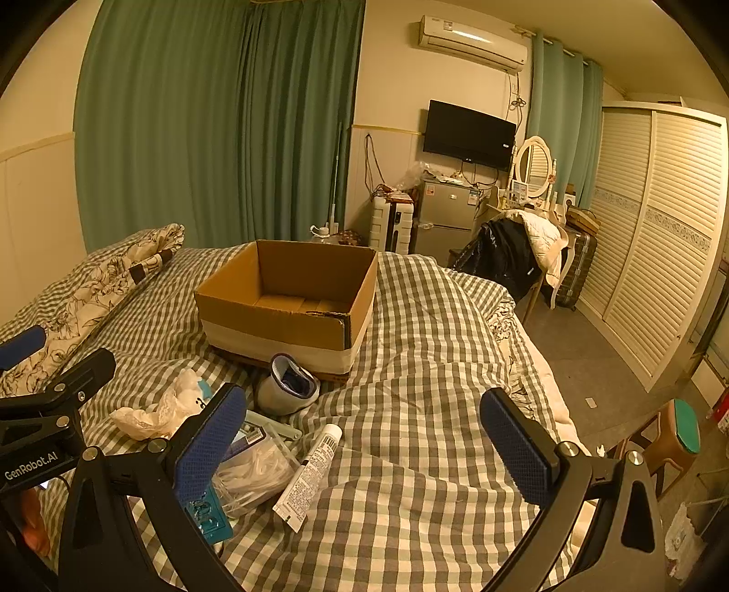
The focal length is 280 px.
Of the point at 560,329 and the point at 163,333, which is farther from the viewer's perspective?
the point at 560,329

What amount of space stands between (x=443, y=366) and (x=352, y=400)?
0.379ft

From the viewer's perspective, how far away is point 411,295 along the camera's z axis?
0.467 metres

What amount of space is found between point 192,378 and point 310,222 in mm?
2170

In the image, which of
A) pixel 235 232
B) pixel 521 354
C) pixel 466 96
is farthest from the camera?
pixel 235 232

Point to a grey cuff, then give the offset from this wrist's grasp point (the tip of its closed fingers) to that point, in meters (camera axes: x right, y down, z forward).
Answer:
[290,385], offset (-0.081, 0.049, 0.156)

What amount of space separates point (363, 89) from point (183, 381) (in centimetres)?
225.2

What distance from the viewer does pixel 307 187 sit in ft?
6.918

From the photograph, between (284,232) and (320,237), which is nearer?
(320,237)

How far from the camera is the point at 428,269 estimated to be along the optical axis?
1.579 ft

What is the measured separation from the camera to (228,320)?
319 millimetres

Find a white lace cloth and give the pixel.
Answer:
(155, 410)

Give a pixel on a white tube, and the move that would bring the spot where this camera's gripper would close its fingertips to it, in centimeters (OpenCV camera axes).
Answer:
(310, 469), offset (-4.4, 9.5, 6.6)

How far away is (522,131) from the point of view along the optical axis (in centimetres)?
170.9

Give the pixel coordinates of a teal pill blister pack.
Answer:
[205,510]

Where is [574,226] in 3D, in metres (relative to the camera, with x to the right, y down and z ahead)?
(1.764, -0.666, 1.804)

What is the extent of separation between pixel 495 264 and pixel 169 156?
1.739 m

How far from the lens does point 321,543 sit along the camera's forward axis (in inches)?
5.67

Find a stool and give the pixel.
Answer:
(675,433)

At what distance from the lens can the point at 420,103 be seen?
1.696 m

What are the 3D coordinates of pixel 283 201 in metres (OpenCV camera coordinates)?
(-0.666, -0.862, 2.132)

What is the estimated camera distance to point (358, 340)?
35.8cm

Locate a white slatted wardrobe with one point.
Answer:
[656,237]
